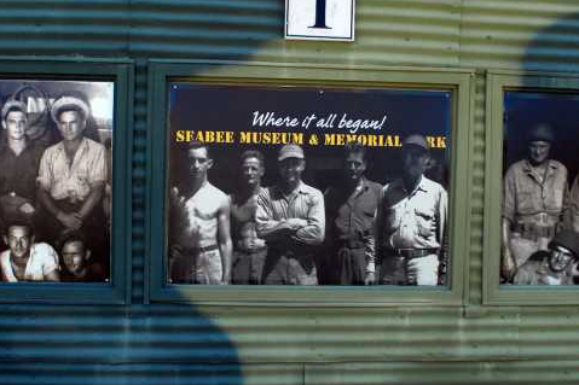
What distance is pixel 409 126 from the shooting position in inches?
131

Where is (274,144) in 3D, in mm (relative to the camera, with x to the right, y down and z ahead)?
(-92, -307, 3274)

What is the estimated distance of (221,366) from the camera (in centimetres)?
326

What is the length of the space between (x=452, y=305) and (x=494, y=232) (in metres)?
0.55

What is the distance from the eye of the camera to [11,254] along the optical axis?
3209 millimetres

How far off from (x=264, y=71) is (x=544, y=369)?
8.72 ft

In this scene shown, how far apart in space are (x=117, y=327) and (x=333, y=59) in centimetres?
215

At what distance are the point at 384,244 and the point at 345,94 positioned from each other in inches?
39.3

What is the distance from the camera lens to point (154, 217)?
3187 mm

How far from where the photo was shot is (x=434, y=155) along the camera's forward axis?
11.0ft

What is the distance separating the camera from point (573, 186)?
348cm

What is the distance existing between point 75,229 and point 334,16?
2097 millimetres

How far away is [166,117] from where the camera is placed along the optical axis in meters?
3.19

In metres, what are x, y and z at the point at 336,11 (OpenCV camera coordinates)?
(0.30, -1.14, 3.22)

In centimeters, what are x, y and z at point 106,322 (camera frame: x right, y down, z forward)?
(-113, 81, 322)

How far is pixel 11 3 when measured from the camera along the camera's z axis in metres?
3.13

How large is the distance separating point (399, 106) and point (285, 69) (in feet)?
2.52

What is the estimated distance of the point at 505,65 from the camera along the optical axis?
3346 mm
